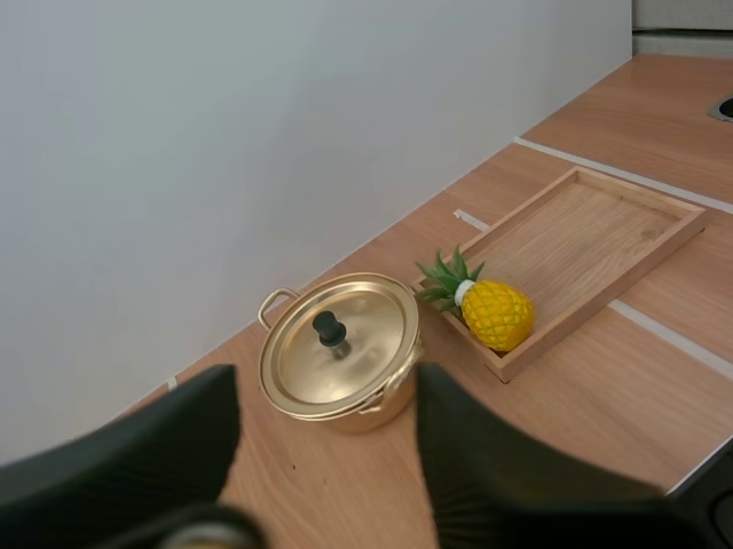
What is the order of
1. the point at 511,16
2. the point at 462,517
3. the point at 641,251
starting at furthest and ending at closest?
1. the point at 511,16
2. the point at 641,251
3. the point at 462,517

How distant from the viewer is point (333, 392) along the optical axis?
38.9 centimetres

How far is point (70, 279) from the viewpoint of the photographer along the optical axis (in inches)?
19.03

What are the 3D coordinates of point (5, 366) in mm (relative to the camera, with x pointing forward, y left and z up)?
(495, 414, -105)

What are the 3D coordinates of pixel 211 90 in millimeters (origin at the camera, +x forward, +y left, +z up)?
(462, 170, 191)

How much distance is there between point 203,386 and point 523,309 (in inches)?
13.28

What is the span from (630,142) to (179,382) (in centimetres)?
67.8

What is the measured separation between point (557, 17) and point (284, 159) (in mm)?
439

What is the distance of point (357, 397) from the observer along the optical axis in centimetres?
37.1

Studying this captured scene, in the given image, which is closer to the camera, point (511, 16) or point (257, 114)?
point (257, 114)

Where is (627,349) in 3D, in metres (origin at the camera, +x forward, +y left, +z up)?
(0.389, -0.222, -0.067)

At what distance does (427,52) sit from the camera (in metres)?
0.555

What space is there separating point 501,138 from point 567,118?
0.106 m

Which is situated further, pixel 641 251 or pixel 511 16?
pixel 511 16

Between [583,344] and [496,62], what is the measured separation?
41.1cm

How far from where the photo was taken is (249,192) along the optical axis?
1.748ft

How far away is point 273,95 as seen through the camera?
493 mm

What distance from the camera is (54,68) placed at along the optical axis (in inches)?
15.50

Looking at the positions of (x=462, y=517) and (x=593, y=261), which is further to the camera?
(x=593, y=261)

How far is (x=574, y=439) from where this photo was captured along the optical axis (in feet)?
1.162

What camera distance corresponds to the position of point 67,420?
1.837ft

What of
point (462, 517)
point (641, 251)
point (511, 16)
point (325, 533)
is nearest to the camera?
point (462, 517)

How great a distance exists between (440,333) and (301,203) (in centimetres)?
24.3
